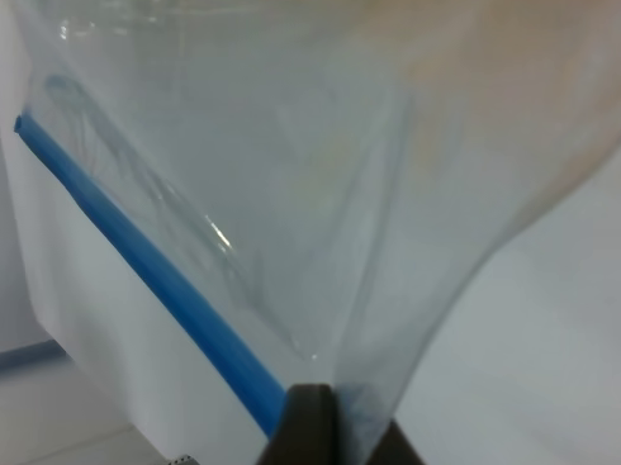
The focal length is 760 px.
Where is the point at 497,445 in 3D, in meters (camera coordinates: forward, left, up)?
(0.198, -0.048, -0.055)

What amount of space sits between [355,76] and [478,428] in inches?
4.42

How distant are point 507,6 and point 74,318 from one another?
53.9 centimetres

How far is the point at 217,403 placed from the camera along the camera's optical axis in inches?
14.91

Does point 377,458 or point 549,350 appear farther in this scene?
point 549,350

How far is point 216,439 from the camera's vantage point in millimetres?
390

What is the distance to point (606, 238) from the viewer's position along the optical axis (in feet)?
0.52

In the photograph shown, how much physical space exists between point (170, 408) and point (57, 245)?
0.25 meters

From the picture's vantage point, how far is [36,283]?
2.550 feet

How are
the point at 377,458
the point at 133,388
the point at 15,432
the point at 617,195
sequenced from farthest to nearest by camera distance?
the point at 15,432 > the point at 133,388 > the point at 617,195 > the point at 377,458

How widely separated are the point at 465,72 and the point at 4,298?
2.530 feet

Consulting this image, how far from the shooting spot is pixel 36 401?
4.257ft

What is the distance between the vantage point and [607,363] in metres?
0.16

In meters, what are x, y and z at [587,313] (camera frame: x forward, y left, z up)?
(0.165, -0.059, -0.017)

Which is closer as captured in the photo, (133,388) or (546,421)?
(546,421)

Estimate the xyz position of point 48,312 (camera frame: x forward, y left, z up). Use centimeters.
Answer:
(74.7, 25.5, -7.8)

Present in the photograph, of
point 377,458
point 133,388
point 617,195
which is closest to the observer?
point 377,458

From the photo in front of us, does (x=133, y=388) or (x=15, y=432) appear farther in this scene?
(x=15, y=432)

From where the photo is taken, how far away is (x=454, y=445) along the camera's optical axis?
0.700 ft

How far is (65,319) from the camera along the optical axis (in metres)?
0.68

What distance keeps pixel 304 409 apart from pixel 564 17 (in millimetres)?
108

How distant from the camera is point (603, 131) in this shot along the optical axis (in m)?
0.16

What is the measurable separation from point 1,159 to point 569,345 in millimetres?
755
